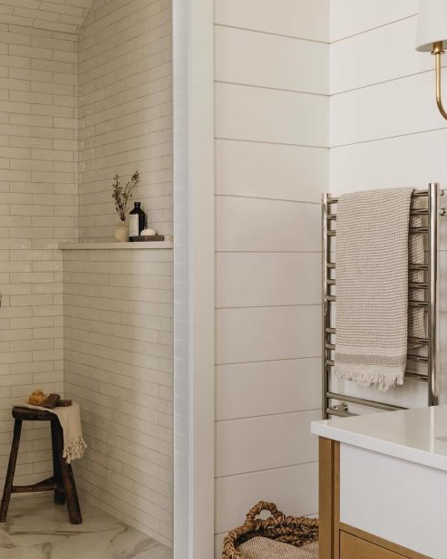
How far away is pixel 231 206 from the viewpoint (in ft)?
8.46

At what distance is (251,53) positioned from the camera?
8.61ft

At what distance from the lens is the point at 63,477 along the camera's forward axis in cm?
369

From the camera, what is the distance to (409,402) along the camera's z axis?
8.15ft

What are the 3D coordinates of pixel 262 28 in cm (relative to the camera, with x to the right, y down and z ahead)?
(12, -80, 265)

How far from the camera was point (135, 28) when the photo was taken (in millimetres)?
3682

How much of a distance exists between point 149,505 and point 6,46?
230 cm

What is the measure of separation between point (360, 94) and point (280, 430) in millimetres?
1114

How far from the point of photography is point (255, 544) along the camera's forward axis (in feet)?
7.84

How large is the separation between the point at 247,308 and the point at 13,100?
84.3 inches

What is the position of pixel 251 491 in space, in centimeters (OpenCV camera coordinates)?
(9, 67, 262)

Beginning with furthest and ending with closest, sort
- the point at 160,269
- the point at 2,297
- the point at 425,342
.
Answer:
the point at 2,297 → the point at 160,269 → the point at 425,342

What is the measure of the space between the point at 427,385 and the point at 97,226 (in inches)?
85.5

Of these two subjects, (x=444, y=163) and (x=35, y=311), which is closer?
(x=444, y=163)

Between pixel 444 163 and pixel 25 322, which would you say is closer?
pixel 444 163

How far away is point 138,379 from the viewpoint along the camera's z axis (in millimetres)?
3510

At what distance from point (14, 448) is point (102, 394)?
462mm

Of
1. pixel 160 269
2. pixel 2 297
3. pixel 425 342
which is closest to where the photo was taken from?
pixel 425 342

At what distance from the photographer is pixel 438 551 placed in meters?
1.63

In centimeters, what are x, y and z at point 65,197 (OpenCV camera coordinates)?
(-80, -41, 428)

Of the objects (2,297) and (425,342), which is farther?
(2,297)

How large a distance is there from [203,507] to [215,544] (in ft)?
0.44

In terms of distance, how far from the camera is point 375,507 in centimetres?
180
